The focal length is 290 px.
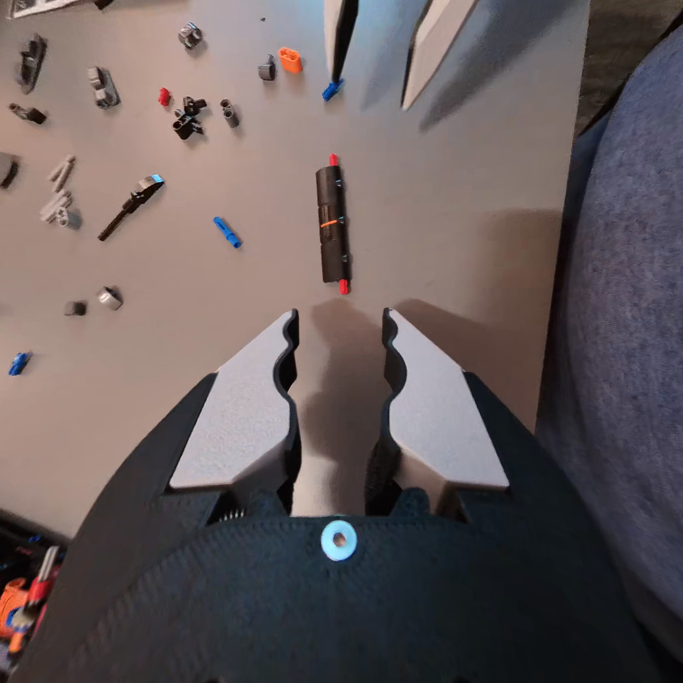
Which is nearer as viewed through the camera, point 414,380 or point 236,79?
point 414,380

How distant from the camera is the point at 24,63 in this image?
0.737 ft

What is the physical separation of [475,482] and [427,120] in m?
0.204

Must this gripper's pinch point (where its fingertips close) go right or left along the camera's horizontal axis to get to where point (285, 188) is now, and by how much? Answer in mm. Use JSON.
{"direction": "left", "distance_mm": 36}

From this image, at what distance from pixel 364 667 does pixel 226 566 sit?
2.4 cm

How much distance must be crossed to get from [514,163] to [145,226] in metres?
0.237

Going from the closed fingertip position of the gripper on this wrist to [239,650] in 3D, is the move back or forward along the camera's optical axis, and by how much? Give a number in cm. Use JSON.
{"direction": "back", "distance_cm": 11.3}

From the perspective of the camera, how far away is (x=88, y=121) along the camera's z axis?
0.701 ft

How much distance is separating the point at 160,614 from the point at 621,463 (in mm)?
170

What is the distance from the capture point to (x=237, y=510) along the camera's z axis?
65 millimetres

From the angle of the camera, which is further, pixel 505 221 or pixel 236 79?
pixel 236 79

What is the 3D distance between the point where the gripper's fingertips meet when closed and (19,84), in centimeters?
31.9

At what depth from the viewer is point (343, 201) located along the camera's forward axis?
0.583 ft

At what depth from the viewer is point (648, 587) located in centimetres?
14.3

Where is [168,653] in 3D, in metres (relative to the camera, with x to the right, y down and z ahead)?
(-0.023, 0.042, 0.038)

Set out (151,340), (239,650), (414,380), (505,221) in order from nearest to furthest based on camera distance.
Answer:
1. (239,650)
2. (414,380)
3. (505,221)
4. (151,340)

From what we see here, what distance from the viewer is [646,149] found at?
0.118 metres

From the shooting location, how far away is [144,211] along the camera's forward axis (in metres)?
0.197

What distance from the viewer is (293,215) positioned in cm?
18.2

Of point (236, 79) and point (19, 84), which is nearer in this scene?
point (236, 79)

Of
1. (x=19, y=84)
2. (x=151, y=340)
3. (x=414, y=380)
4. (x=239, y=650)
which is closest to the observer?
(x=239, y=650)

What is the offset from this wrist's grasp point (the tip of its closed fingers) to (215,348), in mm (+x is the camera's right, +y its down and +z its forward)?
(-78, 20, 25)

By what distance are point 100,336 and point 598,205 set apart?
0.288 meters

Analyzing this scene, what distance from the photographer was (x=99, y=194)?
0.204 metres

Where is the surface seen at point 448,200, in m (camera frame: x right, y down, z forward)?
(0.063, -0.083, 0.169)

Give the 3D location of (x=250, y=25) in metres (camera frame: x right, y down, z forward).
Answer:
(-0.065, -0.225, 0.204)

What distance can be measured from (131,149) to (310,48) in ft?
0.470
